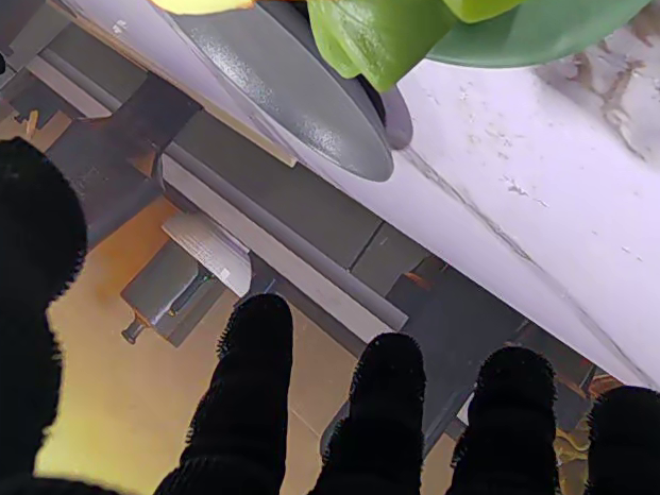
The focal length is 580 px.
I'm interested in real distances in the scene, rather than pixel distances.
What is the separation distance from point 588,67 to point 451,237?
29.8 cm

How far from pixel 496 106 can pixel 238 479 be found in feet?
0.54

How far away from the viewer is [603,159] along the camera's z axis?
19.3 cm

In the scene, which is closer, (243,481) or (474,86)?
(243,481)

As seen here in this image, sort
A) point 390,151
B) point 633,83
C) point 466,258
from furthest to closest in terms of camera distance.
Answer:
point 466,258 → point 390,151 → point 633,83

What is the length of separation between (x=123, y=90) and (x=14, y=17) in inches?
13.79

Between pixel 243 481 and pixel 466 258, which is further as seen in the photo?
pixel 466 258

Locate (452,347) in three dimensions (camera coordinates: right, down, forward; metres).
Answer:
(0.113, 0.092, 0.533)

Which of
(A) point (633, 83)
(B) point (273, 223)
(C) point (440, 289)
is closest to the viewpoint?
(A) point (633, 83)

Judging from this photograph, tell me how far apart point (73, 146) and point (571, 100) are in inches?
31.66

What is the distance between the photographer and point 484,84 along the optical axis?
0.679 ft

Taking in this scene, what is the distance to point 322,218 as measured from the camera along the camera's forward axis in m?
0.65

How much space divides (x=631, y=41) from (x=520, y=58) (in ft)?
0.09

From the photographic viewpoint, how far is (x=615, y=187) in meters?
0.20

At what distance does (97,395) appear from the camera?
26.53 inches

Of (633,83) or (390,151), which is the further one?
(390,151)

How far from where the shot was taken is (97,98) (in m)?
0.87

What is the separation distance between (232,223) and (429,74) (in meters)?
0.49

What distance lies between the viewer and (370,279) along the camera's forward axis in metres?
0.59

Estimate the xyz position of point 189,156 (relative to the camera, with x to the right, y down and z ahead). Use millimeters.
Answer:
(-181, -118, 760)

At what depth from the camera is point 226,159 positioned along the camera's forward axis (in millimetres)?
733

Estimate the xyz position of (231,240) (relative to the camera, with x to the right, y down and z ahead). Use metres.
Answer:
(-0.115, -0.009, 0.688)

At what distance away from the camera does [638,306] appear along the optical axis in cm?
28.5
